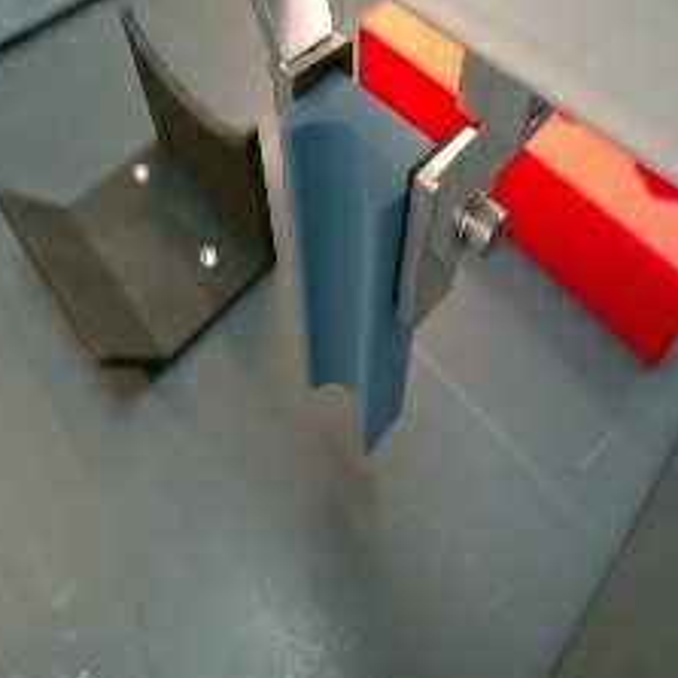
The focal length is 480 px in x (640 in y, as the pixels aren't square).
[request] Need the closer of the surface at (615, 290) and the surface at (165, 144) to the camera.
[reply] surface at (615, 290)
[request] Find which of the surface at (314, 275) and the surface at (664, 256) lies farther from the camera.
[reply] surface at (664, 256)
[request] Can you tell how far the surface at (405, 530) is from the camera? Measure in cm. Round it. Number only.
[reply] 22
[request] Which is the far one, the surface at (421, 539) or the surface at (433, 262)?
[reply] surface at (421, 539)
[request] Using depth, how far is the surface at (421, 539) from the surface at (615, 290)? Measure in cm. Round it. Number only.
[reply] 14
[request] Between the surface at (664, 256) and the surface at (165, 144), what's the distance? Measure in cm. Round it. Number only.
[reply] 30
[request] Distance, the surface at (314, 275) to the surface at (405, 530)? Measure in cm. Round it. Number only.
[reply] 11
